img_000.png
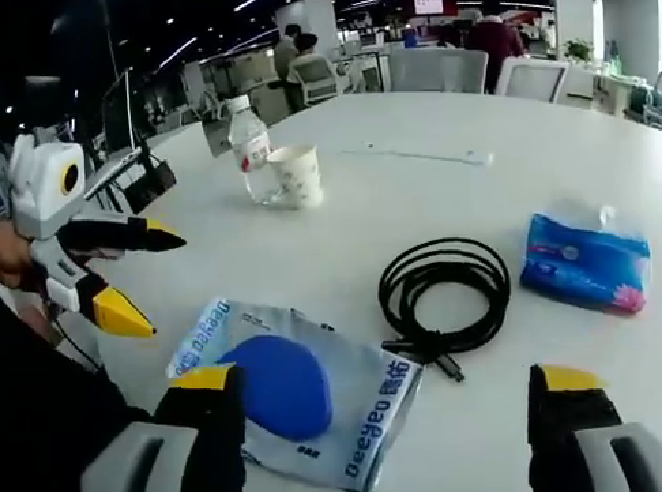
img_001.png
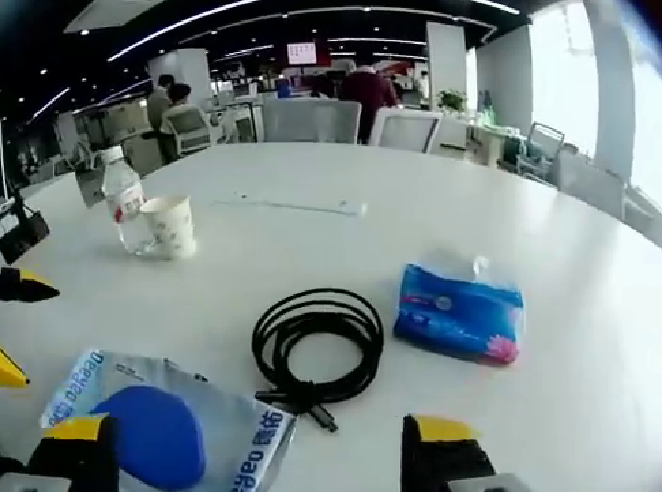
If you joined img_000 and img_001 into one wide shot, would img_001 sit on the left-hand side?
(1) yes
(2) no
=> 2
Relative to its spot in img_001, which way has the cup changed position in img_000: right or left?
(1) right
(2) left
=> 1
